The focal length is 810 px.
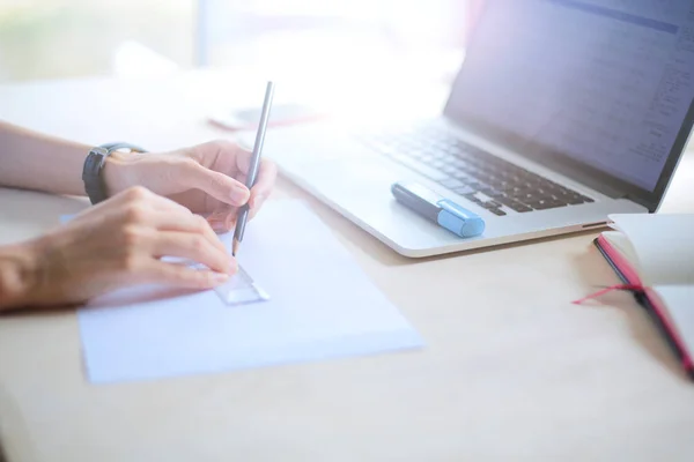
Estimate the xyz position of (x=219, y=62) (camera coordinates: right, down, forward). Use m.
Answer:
(-0.41, -0.55, 2.62)

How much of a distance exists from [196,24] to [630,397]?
2.29m

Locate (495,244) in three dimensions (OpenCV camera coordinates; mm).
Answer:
(156, 14, 849)

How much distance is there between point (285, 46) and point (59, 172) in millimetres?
2011

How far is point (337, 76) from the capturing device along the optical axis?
156 centimetres

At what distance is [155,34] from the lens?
12.2ft

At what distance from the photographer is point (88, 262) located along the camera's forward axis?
0.66 metres

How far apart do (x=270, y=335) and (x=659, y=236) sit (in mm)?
400

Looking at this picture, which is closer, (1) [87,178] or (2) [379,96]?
(1) [87,178]

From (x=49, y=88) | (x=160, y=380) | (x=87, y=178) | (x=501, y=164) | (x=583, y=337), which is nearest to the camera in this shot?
(x=160, y=380)

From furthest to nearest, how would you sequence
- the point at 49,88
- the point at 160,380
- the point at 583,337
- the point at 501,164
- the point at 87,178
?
the point at 49,88 > the point at 501,164 > the point at 87,178 > the point at 583,337 > the point at 160,380

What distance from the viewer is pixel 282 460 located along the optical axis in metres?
0.52

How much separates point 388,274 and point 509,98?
1.64 feet

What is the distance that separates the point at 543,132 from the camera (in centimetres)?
111

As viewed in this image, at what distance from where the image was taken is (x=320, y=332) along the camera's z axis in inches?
26.0

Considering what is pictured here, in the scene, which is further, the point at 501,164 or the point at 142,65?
the point at 142,65

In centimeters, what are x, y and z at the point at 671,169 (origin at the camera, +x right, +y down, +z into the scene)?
(37, -7, 94)

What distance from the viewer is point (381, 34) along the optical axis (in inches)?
94.2

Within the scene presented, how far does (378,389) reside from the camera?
1.96 ft

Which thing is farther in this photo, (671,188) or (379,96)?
(379,96)

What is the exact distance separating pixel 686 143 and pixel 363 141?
42cm

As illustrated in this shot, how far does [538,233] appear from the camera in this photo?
0.87m

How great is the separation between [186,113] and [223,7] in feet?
5.28
